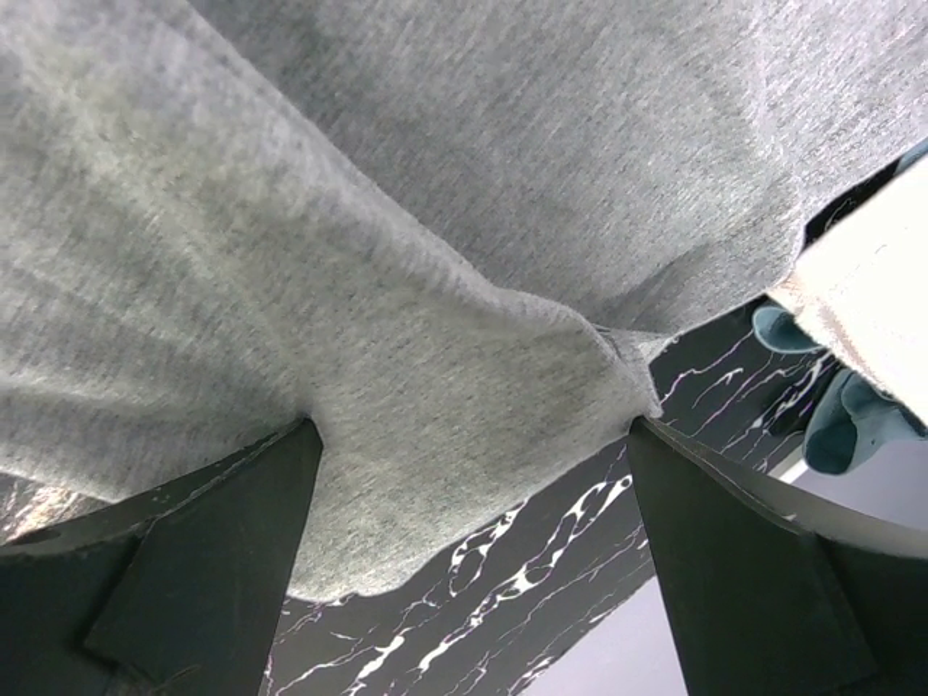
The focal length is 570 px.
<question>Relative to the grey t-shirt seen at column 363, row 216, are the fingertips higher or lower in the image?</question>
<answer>lower</answer>
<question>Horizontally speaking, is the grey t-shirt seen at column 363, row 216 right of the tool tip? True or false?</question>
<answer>false</answer>
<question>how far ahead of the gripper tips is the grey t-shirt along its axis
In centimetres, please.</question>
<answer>roughly 0.8 cm</answer>
